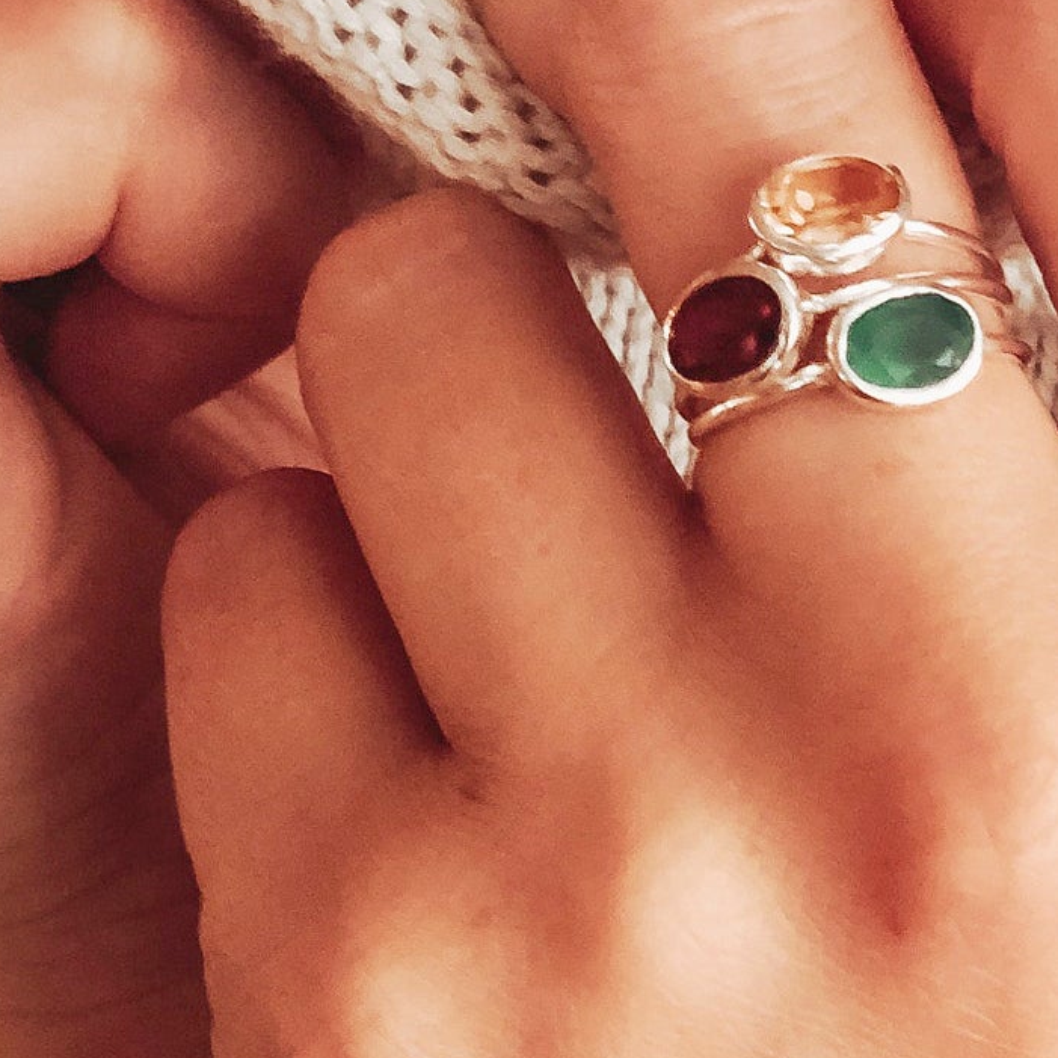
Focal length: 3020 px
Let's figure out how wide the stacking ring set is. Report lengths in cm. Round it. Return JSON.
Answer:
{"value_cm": 2}
